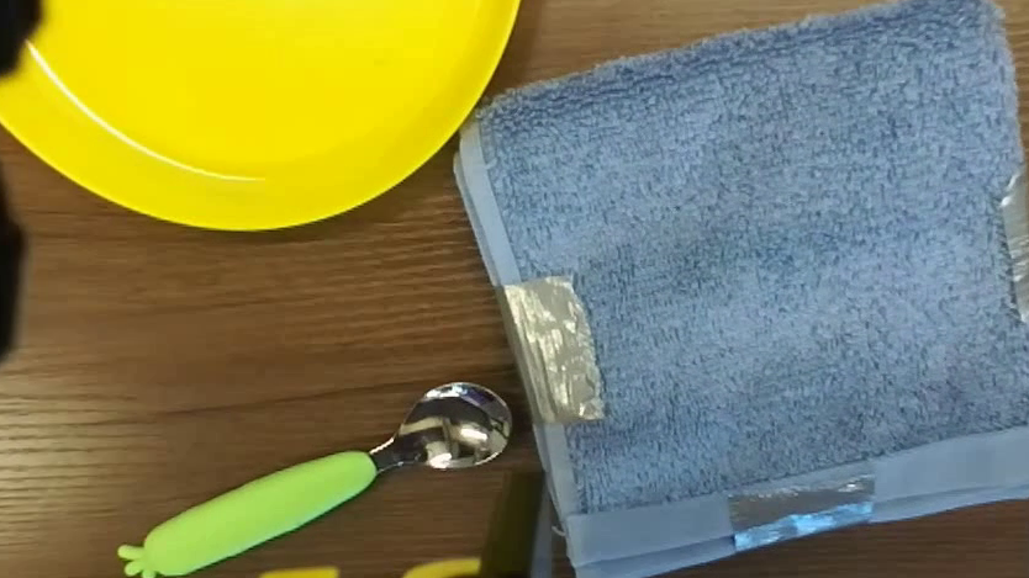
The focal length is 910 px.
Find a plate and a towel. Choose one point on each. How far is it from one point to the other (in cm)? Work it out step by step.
Plate: pixel (242, 83), depth ≈ 29.8 cm
Towel: pixel (753, 179), depth ≈ 29.5 cm
Difference across the image ≈ 17.1 cm
Depth difference = 29.8 − 29.5 = 0.3 cm
Total distance = √(difference across the image² + depth difference²) = √(17.1² + 0.3²) = 17.1 cm
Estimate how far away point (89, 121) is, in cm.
29.8
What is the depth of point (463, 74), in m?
0.29
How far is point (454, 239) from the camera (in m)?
0.32
